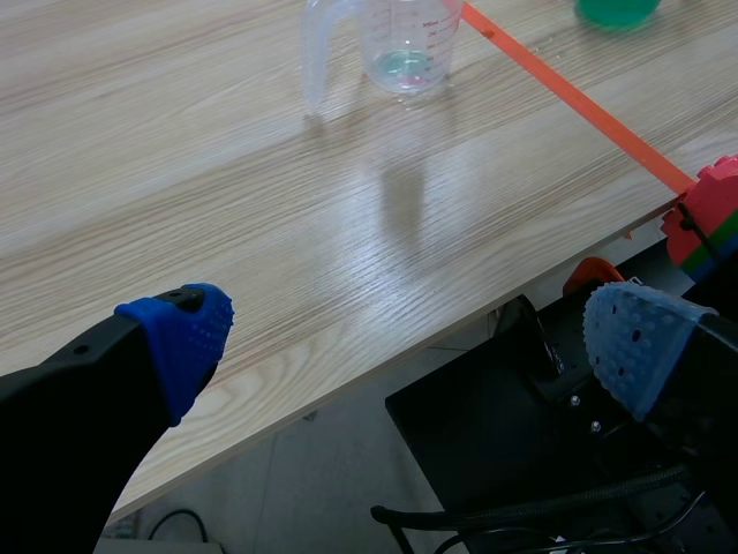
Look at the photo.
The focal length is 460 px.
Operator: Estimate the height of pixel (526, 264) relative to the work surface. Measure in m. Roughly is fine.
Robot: 0.00
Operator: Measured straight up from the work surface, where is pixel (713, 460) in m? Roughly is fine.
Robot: 0.17
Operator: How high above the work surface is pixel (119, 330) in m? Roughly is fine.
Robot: 0.18
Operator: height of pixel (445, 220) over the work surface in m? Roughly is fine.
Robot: 0.00
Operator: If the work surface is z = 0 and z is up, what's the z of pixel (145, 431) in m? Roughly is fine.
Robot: 0.17
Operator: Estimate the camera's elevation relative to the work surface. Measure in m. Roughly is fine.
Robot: 0.25
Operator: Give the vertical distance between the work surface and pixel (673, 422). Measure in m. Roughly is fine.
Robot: 0.16
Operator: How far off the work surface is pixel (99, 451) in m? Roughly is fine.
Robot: 0.18
